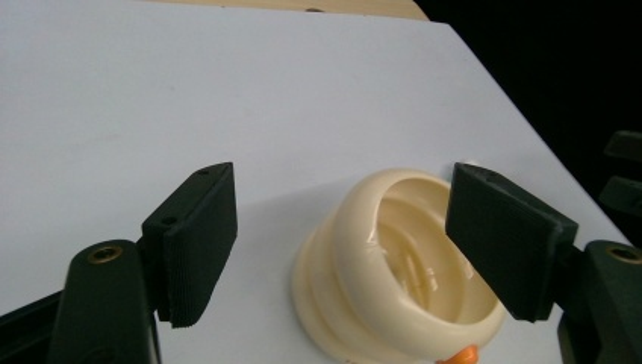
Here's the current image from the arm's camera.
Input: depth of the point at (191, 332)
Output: 19 centimetres
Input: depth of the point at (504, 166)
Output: 41 centimetres
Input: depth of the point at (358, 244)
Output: 15 centimetres
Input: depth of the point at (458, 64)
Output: 49 centimetres
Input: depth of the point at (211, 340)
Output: 19 centimetres
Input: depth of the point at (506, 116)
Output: 47 centimetres
